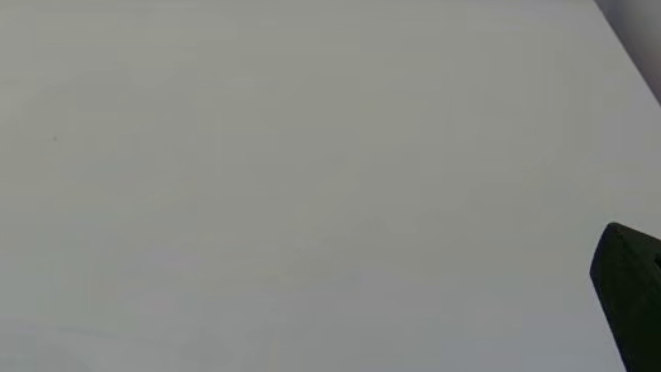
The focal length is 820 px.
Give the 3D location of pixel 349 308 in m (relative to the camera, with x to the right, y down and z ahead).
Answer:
(0.009, 0.065, 0.434)

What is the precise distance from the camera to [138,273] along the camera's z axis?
43.8 cm

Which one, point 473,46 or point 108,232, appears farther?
point 473,46

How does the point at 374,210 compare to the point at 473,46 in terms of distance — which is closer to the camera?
the point at 374,210

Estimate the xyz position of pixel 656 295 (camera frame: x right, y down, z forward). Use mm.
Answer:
(42, 15, 114)

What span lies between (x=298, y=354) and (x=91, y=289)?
4.63 inches

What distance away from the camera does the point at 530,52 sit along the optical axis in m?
0.687

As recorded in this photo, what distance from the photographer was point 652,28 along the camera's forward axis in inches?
27.41

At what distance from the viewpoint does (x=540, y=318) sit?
44.2 cm

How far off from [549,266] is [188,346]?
0.209 meters

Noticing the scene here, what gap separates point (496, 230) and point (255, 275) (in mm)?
148

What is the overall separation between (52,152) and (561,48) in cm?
41.0

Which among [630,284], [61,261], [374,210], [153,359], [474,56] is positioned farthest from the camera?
[474,56]

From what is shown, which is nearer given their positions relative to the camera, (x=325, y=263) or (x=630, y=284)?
(x=630, y=284)

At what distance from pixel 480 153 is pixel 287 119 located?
5.15 inches

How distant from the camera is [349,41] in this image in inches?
26.79

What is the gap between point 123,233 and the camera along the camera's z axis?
464mm

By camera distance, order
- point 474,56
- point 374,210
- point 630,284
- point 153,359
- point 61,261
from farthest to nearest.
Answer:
point 474,56 > point 374,210 > point 61,261 > point 153,359 > point 630,284

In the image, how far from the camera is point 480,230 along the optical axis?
0.499m

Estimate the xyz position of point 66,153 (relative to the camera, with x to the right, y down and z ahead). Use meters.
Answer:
(-0.173, -0.022, 0.522)

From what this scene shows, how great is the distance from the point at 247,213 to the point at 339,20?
0.271m

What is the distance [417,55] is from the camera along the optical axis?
0.669 metres

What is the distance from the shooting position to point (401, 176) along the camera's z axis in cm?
53.5
